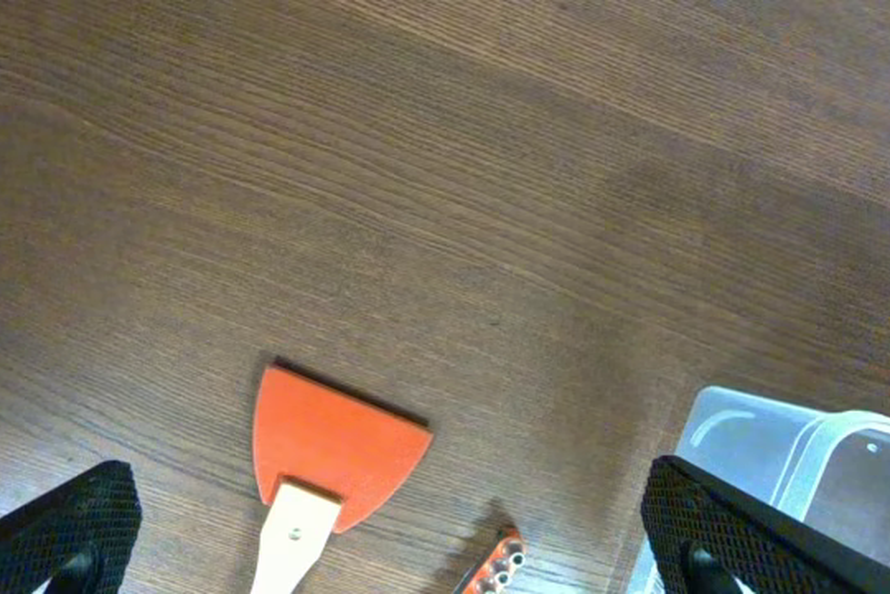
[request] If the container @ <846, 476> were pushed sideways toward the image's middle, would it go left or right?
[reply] left
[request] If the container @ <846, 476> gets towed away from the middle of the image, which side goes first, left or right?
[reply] right
